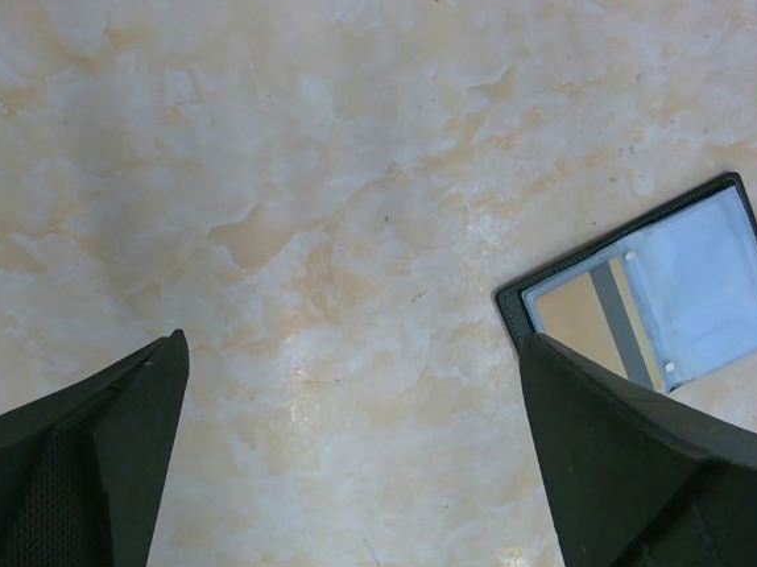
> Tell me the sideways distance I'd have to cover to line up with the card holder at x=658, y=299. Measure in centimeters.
Right: 17.2cm
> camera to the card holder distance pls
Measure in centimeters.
31.8cm
